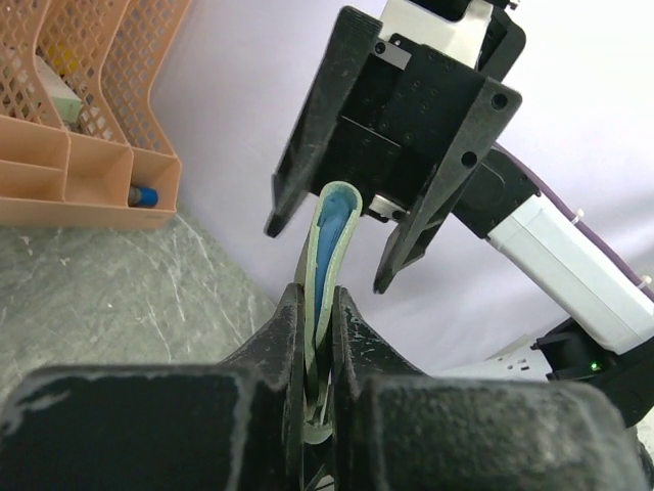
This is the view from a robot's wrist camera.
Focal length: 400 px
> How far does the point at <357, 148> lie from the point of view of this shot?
Close to 22.1cm.
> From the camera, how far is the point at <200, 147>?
68.4cm.
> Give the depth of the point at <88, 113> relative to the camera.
Approximately 52.4cm.
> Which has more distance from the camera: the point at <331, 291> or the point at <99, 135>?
The point at <99, 135>, by depth.
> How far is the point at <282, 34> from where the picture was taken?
That's 60.0cm.
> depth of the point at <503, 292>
The point at <503, 292> sits about 69.3cm away.
